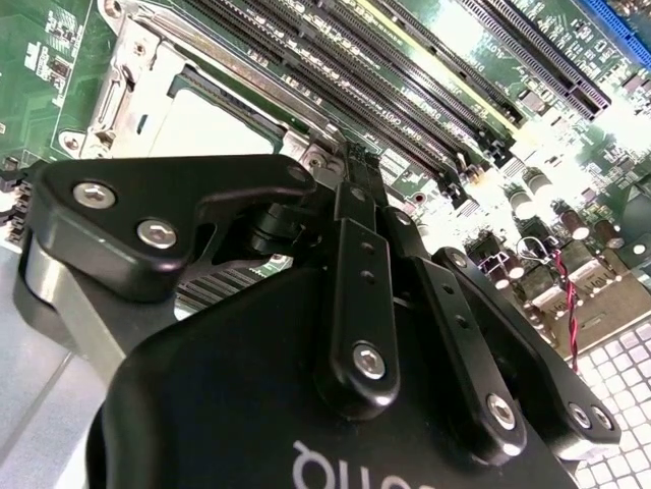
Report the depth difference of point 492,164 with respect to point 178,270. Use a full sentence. The camera's distance to point 492,164 is greater than its distance to point 178,270 by 2.7 in.
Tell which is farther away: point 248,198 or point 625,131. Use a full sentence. Of point 248,198 and point 625,131, the one farther from the camera is point 625,131.
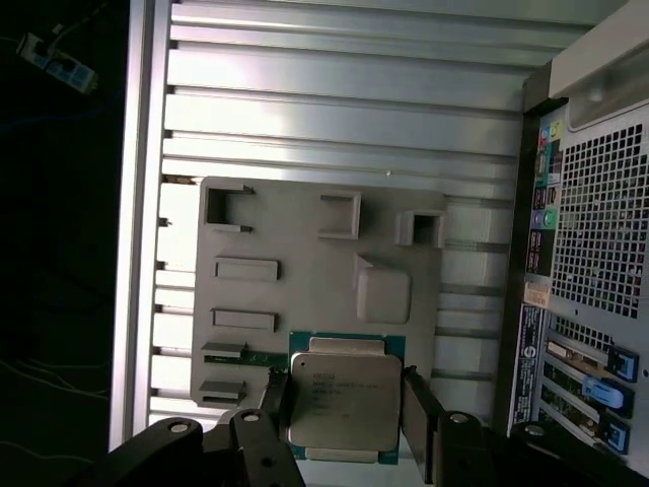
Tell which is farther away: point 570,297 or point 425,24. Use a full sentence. Of point 570,297 and point 425,24, the one farther from the camera is point 425,24.
